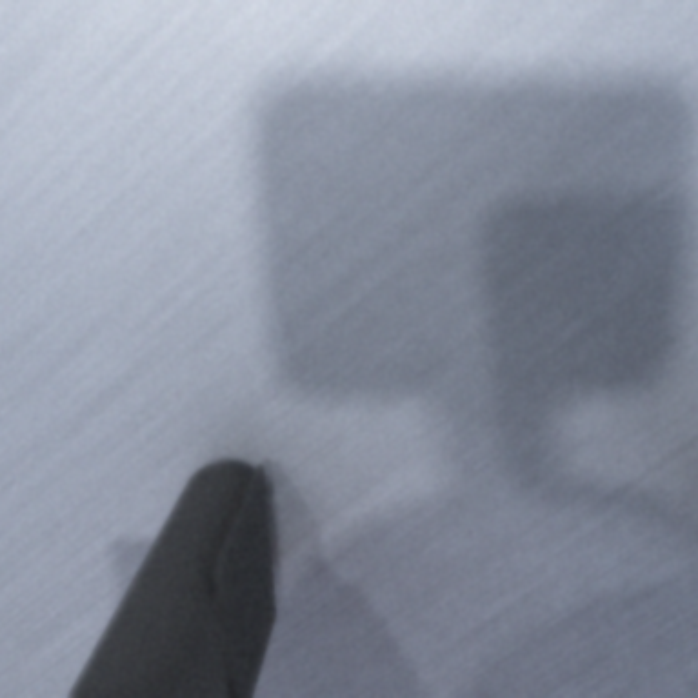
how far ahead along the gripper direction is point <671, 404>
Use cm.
0.6 centimeters.
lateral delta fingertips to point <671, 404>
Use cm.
Right: 1.9 centimeters.
